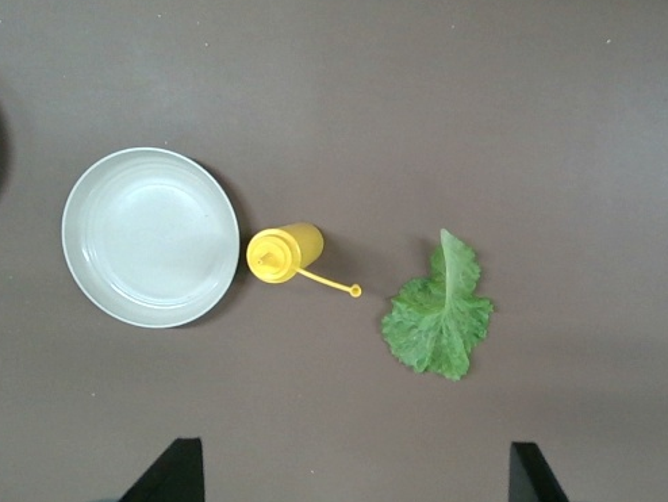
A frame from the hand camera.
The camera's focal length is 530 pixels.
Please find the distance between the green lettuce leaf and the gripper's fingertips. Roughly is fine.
42 cm
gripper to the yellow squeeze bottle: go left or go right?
left
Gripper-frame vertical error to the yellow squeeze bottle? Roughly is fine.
4 cm up
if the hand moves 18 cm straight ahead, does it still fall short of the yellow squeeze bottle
yes
